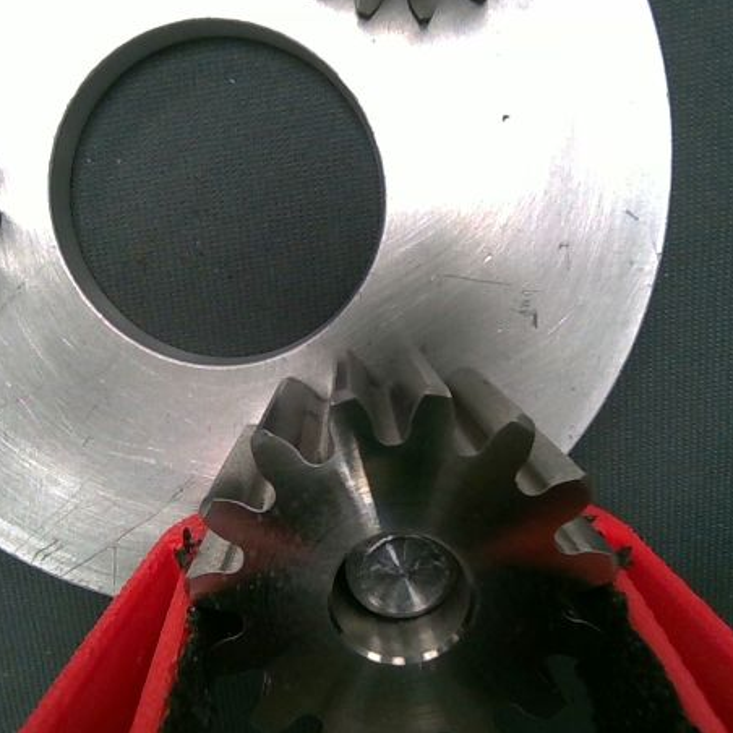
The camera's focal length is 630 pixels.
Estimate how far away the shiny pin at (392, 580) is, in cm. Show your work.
Real size: about 1.3 cm
Endpoints: (354, 597), (453, 555)
Size in the image = sqrt((453 - 354)^2 + (597 - 555)^2) = 108 px
Depth = focal length * real size / size in the image = 630 * 1.3 / 108 = 7.6 cm
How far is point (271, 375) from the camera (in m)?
0.103
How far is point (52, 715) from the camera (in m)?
0.059
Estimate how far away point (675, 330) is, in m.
0.109
